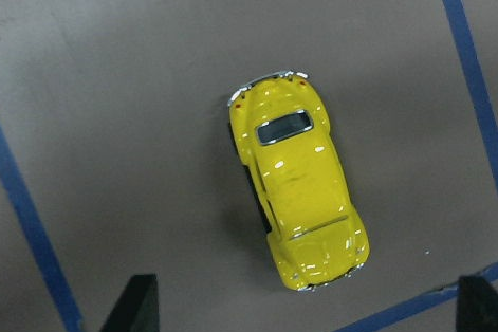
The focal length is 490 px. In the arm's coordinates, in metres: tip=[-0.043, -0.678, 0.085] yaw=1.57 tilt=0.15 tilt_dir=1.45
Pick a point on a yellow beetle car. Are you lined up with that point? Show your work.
Yellow beetle car: at (317, 239)
Spot straight below the gripper: (272, 223)
Error right in the picture ~ 0.020 m
Error up in the picture ~ -0.009 m
Picture right, in the arm's axes = (cos(yaw), sin(yaw)) = (cos(1.57), sin(1.57)) = (0.001, 1.000)
Picture up, in the arm's axes = (-sin(yaw), cos(yaw)) = (-1.000, 0.001)
Move = error right * picture right + error up * picture up = 0.020 * (0.001, 1.000) + (-0.009) * (-1.000, 0.001) = (0.009, 0.020) m
New position = tip + move = (-0.043, -0.678) + (0.009, 0.020) = (-0.034, -0.658) m
Distance to move = sqrt(0.009**2 + 0.020**2) = 0.022 m
Lined up (within 0.02 m)? 0.022 >= 0.02, so no
